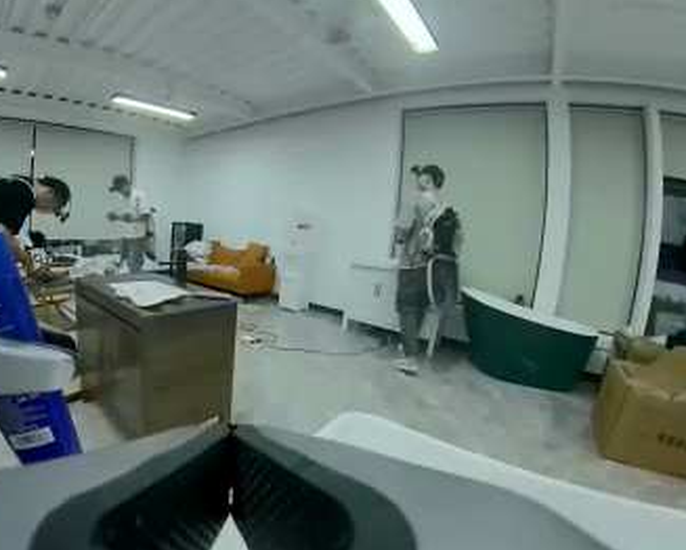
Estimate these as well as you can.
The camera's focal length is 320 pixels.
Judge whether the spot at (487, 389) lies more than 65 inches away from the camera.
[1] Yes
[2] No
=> [1]
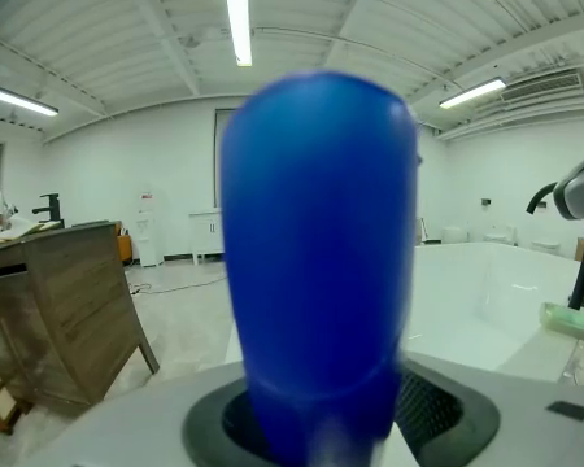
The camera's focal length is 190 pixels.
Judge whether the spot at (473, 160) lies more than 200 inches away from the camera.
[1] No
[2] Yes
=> [1]
